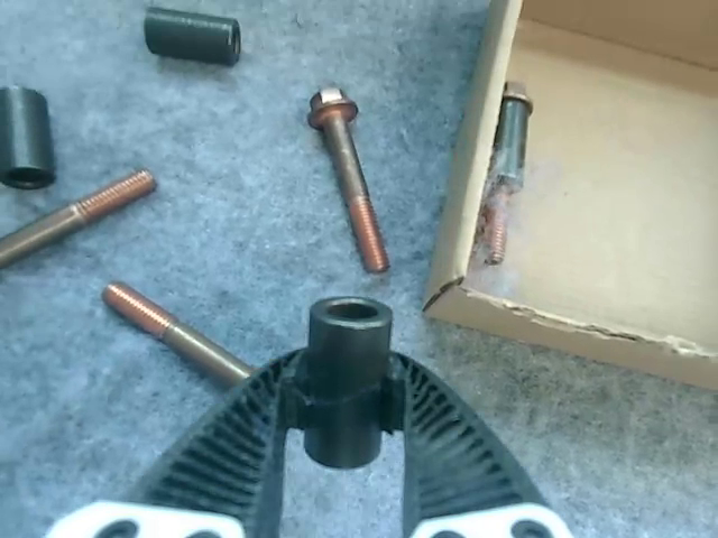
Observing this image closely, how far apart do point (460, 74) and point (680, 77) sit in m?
0.104

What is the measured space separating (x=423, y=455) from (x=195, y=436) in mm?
41

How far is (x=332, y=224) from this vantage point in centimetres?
20.0

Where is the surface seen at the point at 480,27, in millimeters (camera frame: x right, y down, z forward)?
(50, -112, 235)

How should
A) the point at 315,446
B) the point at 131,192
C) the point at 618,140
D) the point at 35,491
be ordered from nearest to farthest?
1. the point at 315,446
2. the point at 35,491
3. the point at 131,192
4. the point at 618,140

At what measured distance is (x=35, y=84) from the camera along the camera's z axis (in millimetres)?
204

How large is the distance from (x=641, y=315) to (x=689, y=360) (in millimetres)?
47

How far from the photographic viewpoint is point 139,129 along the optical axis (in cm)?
20.3

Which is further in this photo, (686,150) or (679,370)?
(686,150)

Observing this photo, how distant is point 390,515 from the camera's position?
6.77 inches

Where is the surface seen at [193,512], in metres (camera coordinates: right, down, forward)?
(-0.027, 0.037, 0.077)

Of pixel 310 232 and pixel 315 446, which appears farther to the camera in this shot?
pixel 310 232

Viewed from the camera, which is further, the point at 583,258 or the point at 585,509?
the point at 583,258

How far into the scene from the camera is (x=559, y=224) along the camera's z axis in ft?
0.680

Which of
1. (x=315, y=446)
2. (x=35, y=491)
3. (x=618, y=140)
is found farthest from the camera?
(x=618, y=140)

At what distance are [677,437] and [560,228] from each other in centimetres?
9.0

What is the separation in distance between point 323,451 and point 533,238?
0.128 metres

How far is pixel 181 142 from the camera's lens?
0.667ft

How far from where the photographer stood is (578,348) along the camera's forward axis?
0.580 feet

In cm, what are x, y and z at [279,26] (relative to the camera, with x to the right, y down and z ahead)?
(-4.1, -10.7, 22.4)

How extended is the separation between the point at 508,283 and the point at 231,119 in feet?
0.427

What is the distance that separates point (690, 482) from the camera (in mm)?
185

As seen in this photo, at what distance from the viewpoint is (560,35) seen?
23.5 cm
